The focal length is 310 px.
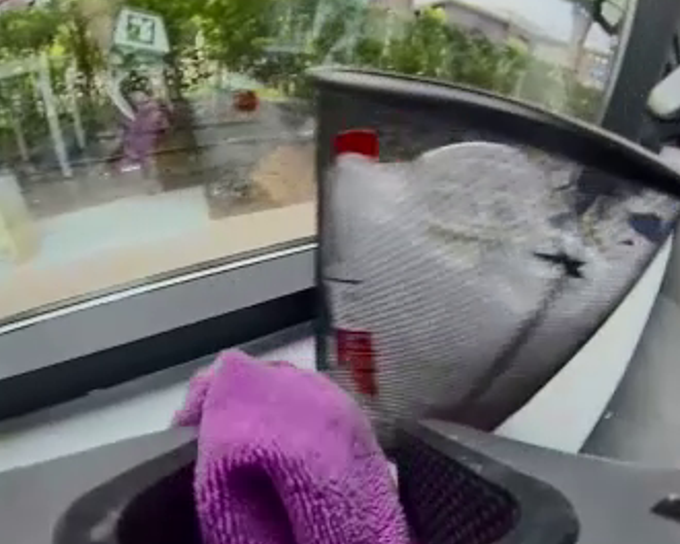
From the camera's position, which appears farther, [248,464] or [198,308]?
[198,308]

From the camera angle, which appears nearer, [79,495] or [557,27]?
[79,495]

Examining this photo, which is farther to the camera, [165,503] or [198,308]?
[198,308]

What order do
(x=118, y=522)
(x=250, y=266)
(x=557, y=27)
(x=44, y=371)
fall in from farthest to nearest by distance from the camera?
(x=557, y=27)
(x=250, y=266)
(x=44, y=371)
(x=118, y=522)

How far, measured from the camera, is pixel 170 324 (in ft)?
0.846

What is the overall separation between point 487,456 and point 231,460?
0.222 ft

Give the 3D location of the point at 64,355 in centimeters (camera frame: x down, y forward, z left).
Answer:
(6.9, 19.7, 22.6)

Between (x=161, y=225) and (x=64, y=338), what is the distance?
175 mm

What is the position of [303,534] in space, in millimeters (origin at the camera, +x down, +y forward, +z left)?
(65, 63, 8)

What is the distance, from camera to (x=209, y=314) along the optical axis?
0.280 metres

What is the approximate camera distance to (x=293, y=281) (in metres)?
0.336

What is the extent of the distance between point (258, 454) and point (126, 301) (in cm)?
26.6

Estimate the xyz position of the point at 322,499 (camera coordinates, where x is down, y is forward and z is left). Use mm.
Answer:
(55, 64, 3)

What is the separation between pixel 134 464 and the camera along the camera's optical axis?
6.3 centimetres

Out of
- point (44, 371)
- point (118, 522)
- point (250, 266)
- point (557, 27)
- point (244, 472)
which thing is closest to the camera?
point (118, 522)

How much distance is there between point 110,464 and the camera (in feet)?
0.198

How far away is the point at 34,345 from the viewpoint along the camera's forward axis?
0.192m

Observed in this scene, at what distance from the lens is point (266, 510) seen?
6.7 centimetres

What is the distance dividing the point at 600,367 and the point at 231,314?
18.98 inches

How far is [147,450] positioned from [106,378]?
0.232m

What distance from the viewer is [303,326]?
0.359m

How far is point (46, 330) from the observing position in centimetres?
20.6

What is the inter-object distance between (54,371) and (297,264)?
0.266 m
